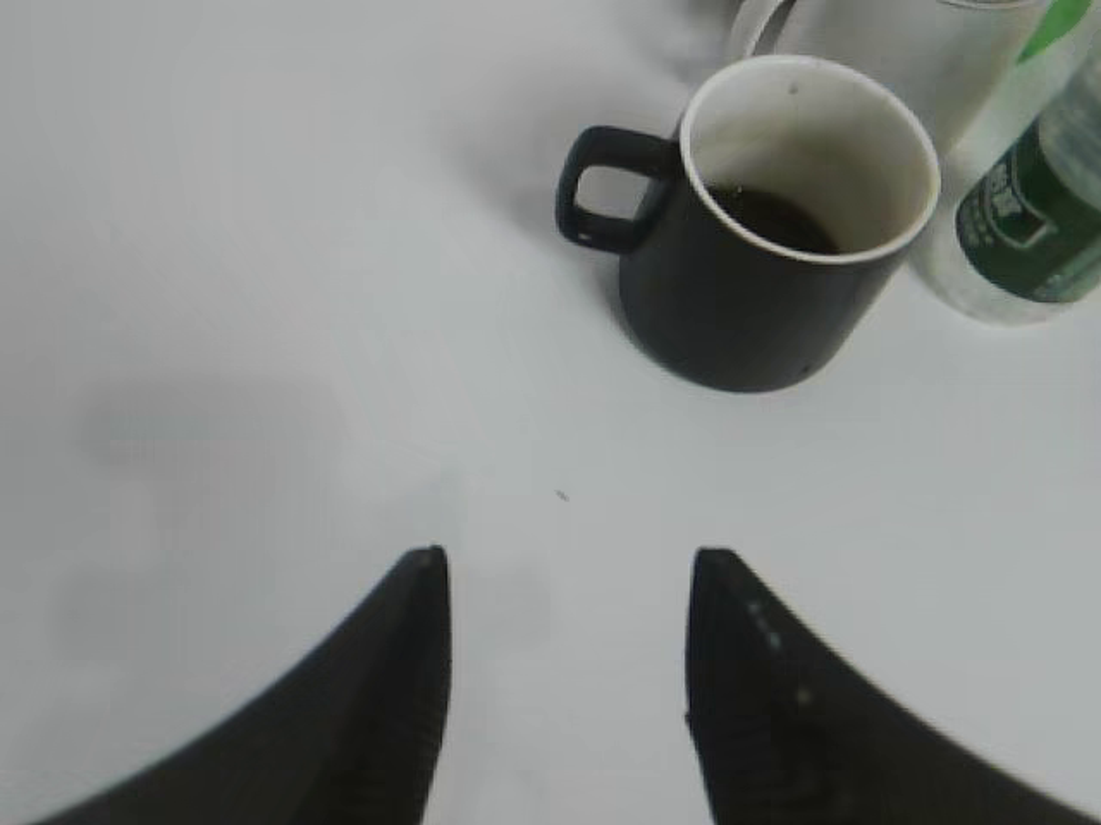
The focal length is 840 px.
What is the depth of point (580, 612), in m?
0.276
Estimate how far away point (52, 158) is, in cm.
32.9
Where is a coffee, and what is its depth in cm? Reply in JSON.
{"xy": [769, 215], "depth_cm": 32.1}
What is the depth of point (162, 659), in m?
0.257
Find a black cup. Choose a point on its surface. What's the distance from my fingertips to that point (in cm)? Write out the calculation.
Where the fingertips would meet: at (569, 633), depth: about 12.0 cm
Black cup: at (744, 310), depth: about 27.0 cm
Forward = object depth - fingertip depth = 27.0 - 12.0 = 15.0 cm
Right of the fingertips: about 5.9 cm
Down from the fingertips: about -5.9 cm
Straight-line distance = sqrt(forward^2 + right^2 + down^2) = sqrt(15.0^2 + 5.9^2 + (-5.9)^2) = 17.2 cm
